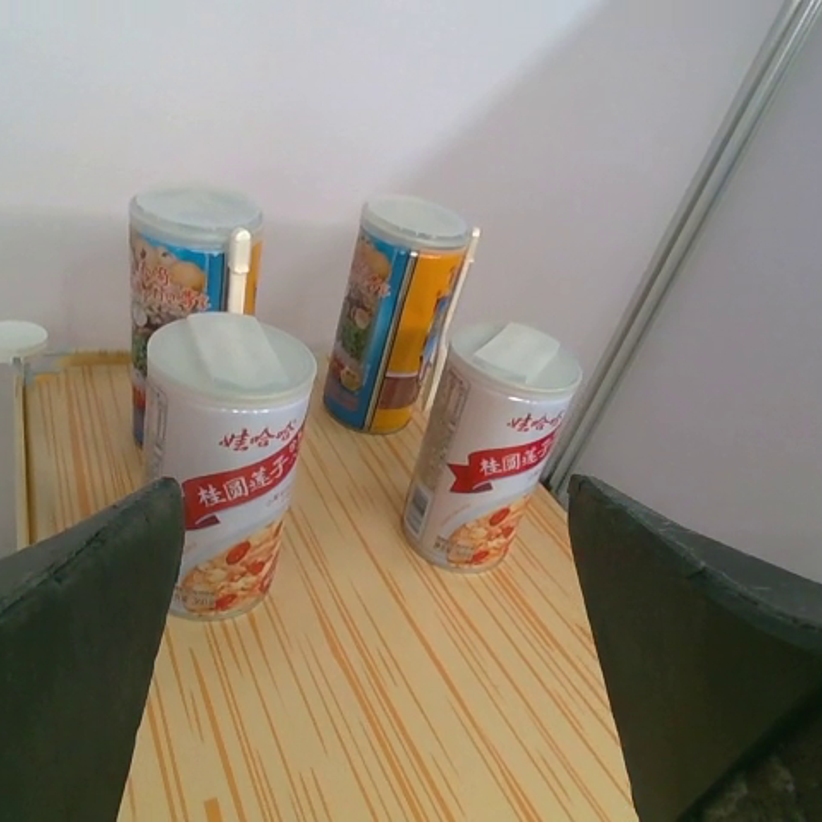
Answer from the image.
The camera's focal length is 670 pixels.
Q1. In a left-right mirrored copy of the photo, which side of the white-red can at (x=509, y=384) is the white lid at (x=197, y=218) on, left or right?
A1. right

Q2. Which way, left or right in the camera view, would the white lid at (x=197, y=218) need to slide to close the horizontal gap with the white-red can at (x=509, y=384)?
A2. right

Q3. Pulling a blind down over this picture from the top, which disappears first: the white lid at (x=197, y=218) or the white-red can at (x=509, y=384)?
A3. the white lid

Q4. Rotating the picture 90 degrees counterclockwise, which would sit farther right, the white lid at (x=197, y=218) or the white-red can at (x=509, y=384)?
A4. the white-red can

